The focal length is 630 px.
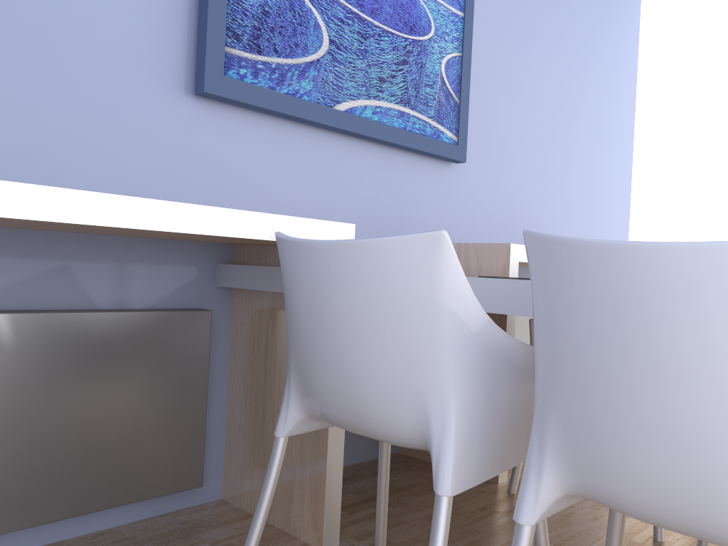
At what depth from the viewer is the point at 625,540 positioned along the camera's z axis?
1.77 meters

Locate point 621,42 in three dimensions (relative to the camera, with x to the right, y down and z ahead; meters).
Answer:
(1.59, -1.42, 3.88)

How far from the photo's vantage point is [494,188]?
2.94 m

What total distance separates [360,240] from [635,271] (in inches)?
18.0

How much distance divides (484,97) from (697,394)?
2.34 m

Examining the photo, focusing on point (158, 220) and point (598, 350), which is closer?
point (598, 350)

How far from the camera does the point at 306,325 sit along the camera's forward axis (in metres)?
1.19

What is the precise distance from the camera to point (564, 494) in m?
0.91

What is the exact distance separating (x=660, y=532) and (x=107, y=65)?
6.47ft

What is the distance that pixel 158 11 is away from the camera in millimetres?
1720

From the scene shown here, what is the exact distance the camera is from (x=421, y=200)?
256cm

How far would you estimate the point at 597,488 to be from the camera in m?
0.85

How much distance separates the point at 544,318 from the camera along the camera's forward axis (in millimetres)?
876

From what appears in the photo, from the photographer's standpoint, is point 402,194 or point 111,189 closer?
point 111,189

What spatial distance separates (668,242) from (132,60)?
1.46 metres

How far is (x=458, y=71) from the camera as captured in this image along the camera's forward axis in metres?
2.59

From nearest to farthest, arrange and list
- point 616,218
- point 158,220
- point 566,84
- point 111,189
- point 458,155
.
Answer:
point 158,220 < point 111,189 < point 458,155 < point 566,84 < point 616,218

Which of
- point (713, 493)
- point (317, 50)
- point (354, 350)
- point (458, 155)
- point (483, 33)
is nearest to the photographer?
point (713, 493)

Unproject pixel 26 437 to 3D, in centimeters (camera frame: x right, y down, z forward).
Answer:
(-78, 38, 145)

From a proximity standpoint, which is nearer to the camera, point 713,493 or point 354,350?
point 713,493

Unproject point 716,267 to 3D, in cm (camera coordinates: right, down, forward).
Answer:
(38, -1, 67)

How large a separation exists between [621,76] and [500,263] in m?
2.33

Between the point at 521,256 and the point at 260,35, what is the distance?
1.15m
